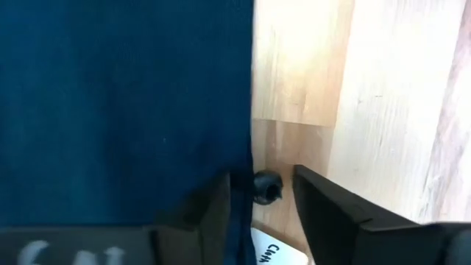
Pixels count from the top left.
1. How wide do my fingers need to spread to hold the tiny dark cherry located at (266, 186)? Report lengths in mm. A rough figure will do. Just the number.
13
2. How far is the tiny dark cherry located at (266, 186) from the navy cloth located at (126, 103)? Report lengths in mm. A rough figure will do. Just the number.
71
